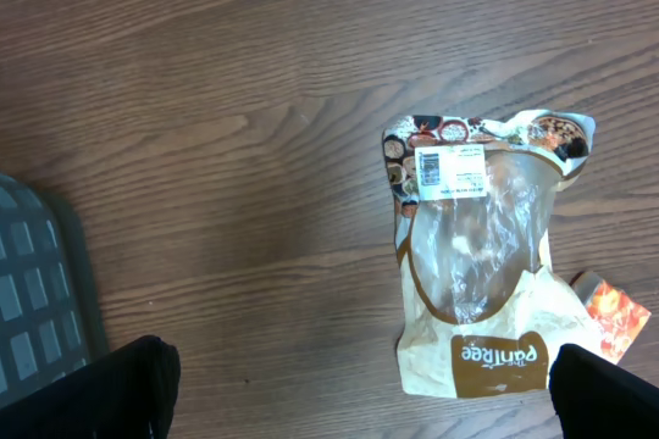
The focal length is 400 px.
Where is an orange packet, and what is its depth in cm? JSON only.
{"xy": [620, 316], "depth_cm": 29.5}
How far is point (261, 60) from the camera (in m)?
0.31
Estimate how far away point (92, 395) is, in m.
0.07
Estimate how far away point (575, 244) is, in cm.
31.9
